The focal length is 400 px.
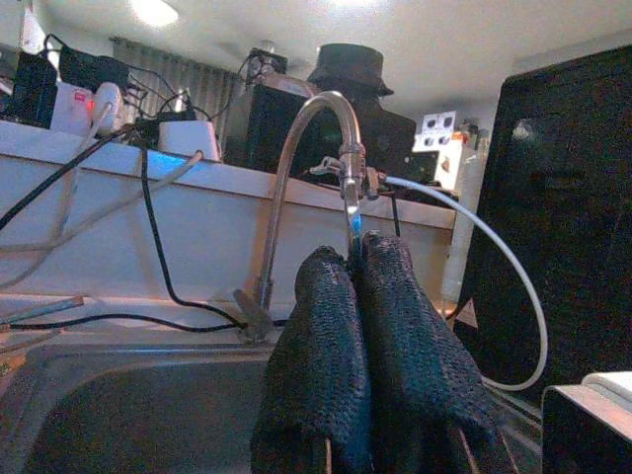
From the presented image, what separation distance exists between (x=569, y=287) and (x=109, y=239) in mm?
566

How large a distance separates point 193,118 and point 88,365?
303mm

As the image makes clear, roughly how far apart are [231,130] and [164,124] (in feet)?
0.876

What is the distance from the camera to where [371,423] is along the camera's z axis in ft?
0.199

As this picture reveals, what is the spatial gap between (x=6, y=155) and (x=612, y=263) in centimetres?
67.5

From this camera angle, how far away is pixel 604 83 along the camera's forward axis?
44.4 cm

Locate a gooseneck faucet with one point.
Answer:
(352, 163)

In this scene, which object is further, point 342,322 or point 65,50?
point 65,50

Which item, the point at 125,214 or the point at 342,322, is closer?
the point at 342,322

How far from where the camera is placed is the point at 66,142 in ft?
1.447

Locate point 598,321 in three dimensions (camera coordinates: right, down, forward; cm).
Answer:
(31.8, 9.3, 44.8)

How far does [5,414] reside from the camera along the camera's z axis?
1.069 ft

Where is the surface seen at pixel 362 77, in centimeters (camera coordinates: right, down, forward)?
(8.0, -29.5, 72.1)

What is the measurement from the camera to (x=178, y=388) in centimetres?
46.7

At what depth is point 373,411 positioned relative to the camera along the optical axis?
6.2 centimetres

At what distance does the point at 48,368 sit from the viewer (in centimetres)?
39.7

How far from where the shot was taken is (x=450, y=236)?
722 millimetres

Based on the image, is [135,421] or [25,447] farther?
[135,421]
